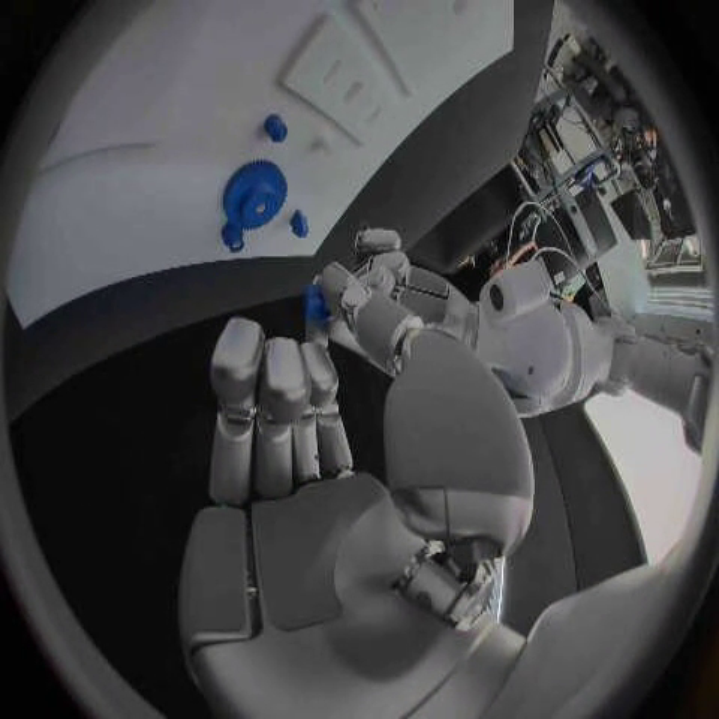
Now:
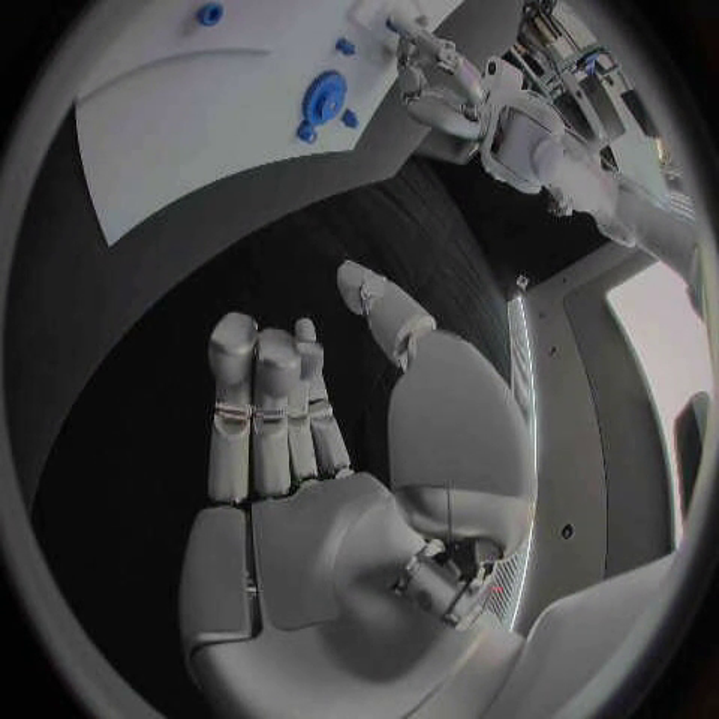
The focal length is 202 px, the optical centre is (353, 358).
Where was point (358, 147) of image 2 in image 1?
[320, 253]
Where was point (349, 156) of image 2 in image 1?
[313, 260]
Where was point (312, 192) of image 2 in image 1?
[265, 292]
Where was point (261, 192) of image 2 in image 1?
[190, 290]
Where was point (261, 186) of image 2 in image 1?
[188, 285]
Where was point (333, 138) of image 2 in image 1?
[282, 241]
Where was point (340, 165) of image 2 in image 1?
[301, 268]
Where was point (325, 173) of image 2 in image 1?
[281, 274]
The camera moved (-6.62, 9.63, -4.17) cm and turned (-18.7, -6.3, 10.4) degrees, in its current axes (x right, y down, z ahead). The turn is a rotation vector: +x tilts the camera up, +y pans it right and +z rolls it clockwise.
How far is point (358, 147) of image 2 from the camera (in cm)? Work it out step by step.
Same point in image 1: (320, 253)
Lens distortion: too large to triangulate
Depth by eye: about 33.7 cm
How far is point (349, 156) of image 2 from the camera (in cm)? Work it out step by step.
Same point in image 1: (313, 260)
Lens distortion: too large to triangulate
Depth by eye: about 34.5 cm
